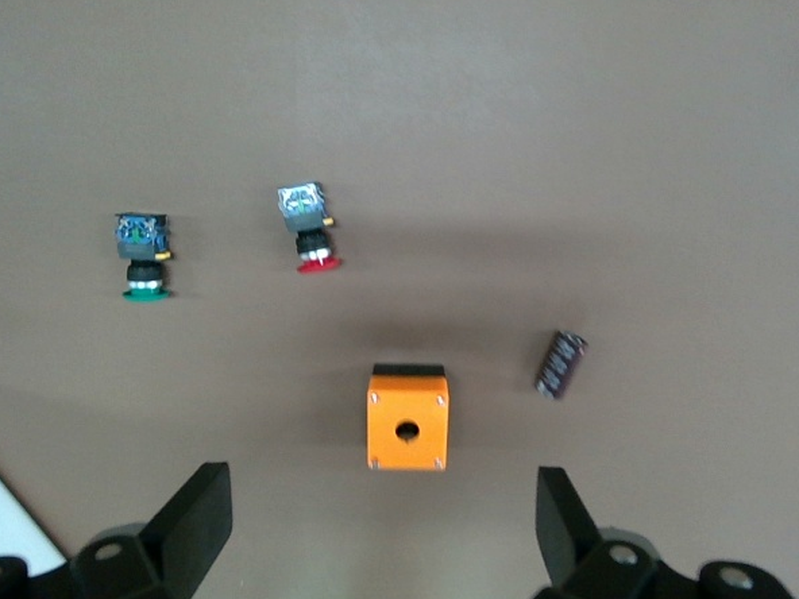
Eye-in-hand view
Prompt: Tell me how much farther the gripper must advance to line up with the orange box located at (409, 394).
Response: 29.5 cm

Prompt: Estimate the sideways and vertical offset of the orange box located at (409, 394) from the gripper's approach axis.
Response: 0.2 cm to the right, 6.8 cm down

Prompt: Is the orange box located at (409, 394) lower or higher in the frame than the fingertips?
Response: higher

